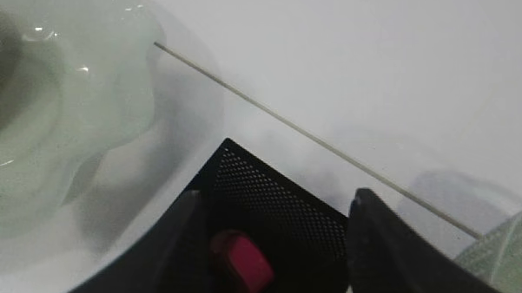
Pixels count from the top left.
Tell me whether the pen holder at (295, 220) or the red pencil sharpener is closer to the end effector's fingertips.
The pen holder.

